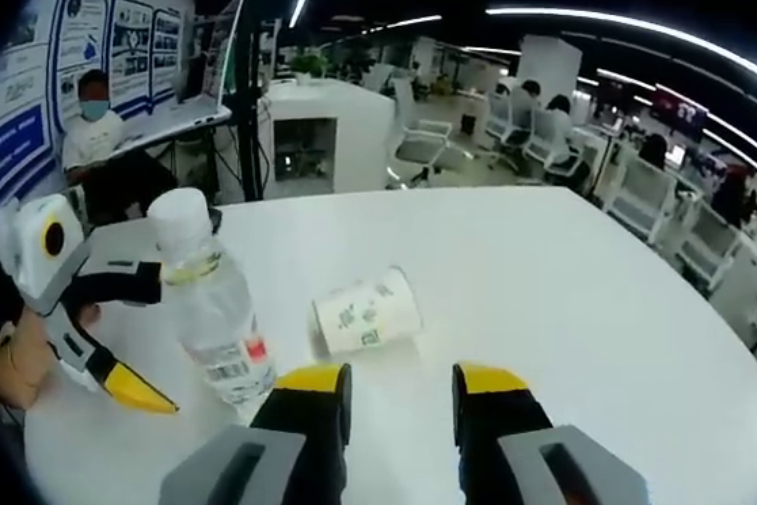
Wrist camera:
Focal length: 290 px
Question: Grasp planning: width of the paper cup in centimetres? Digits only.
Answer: 5.8

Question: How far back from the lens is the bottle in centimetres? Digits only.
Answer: 12.1

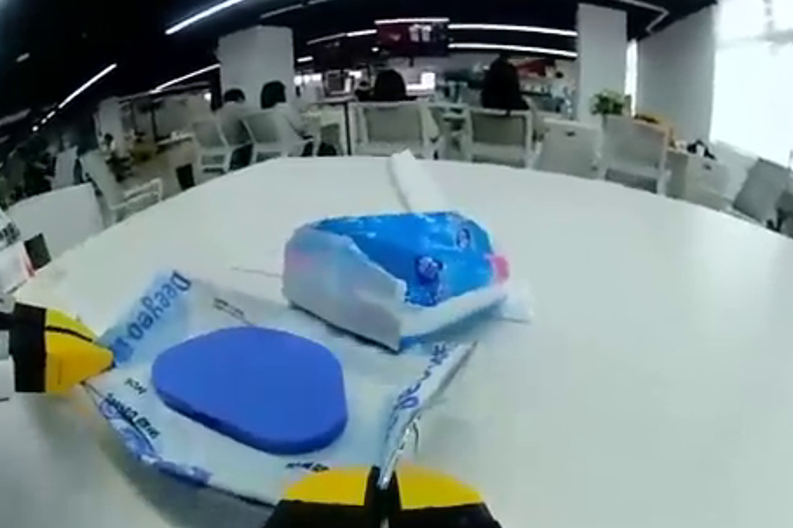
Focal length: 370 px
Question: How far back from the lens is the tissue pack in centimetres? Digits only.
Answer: 21.5

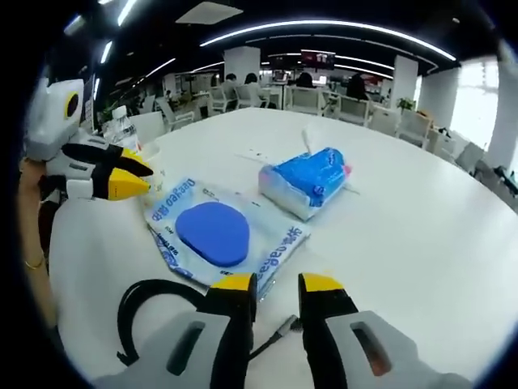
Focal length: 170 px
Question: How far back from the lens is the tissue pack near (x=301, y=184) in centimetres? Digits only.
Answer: 22.4

